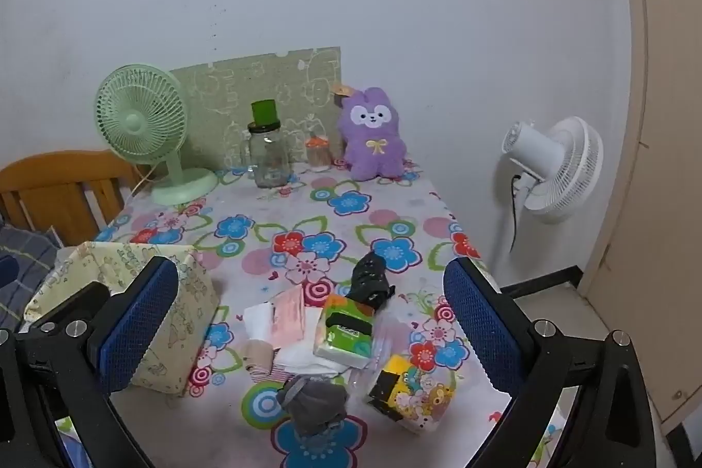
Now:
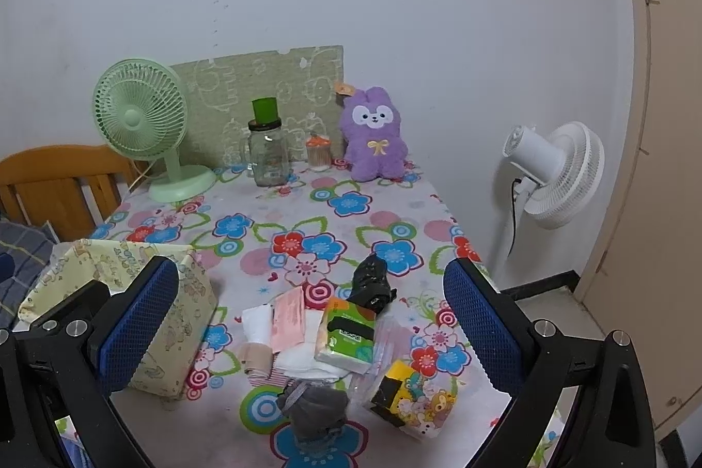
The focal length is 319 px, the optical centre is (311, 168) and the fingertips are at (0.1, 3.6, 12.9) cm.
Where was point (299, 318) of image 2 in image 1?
[299, 316]
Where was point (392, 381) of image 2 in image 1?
[389, 375]
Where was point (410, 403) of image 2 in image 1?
[408, 396]
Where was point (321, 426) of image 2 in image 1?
[321, 420]
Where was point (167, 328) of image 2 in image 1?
[169, 326]
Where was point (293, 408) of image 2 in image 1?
[292, 403]
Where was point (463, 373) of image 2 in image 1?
[461, 368]
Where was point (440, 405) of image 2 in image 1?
[438, 398]
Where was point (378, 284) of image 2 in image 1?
[377, 281]
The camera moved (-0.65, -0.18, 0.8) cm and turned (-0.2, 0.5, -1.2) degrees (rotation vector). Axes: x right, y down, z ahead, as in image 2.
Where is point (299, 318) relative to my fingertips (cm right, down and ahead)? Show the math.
Match in image 1: (299, 316)
Lens distortion: small
Without the rotation = (299, 316) rotated by (0.2, -0.5, 1.2) degrees = (293, 314)
Shift in x = 293 - 299 = -6 px, too small to triangulate
Depth: about 31.5 cm
Right of the camera: about -1.3 cm
Down from the camera: about 16.1 cm
From the fingertips = (right, down, depth) - fingertips = (-1.3, 16.1, 31.5) - (0.1, 3.6, 12.9) = (-1.4, 12.5, 18.6) cm
Between the fingers? no
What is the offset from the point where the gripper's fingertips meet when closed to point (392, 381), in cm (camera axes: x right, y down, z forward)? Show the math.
Match in image 1: (389, 375)
Lens distortion: too large to triangulate
Depth: about 21.6 cm
Right of the camera: about 6.8 cm
Down from the camera: about 17.8 cm
From the fingertips = (right, down, depth) - fingertips = (6.8, 17.8, 21.6) - (0.1, 3.6, 12.9) = (6.7, 14.2, 8.7) cm
Between the fingers? no
